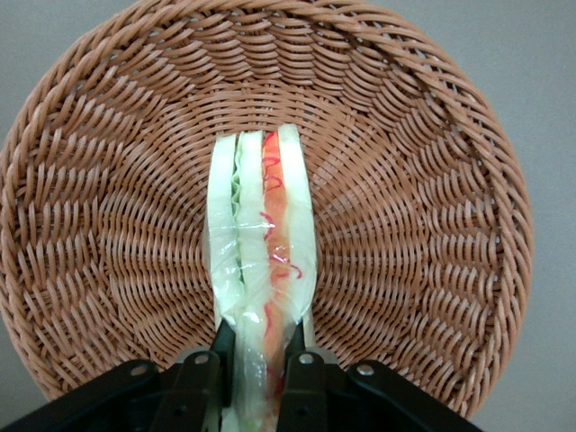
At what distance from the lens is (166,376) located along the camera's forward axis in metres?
0.115

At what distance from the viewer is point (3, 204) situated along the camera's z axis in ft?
0.614

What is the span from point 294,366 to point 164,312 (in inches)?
6.07

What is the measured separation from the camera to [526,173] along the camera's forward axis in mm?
226

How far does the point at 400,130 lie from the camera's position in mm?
202

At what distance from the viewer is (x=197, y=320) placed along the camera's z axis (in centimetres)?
23.6

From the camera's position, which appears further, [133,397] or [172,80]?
[172,80]

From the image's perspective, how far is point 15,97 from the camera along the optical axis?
0.764 feet

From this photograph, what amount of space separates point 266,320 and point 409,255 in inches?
4.60

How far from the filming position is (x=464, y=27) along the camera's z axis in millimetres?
213

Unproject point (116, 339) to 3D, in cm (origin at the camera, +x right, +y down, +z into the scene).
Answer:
(-11.9, 8.1, 23.7)

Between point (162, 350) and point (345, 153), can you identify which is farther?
point (162, 350)

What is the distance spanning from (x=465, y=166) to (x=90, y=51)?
19.8cm

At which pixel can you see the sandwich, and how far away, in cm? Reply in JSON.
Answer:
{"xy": [262, 261], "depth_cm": 15.2}

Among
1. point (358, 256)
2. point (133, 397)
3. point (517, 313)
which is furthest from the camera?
point (358, 256)

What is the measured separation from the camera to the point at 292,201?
0.533 feet

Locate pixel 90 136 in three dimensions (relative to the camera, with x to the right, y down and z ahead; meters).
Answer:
(-0.117, -0.049, 0.202)

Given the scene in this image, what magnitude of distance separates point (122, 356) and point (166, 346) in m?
0.028
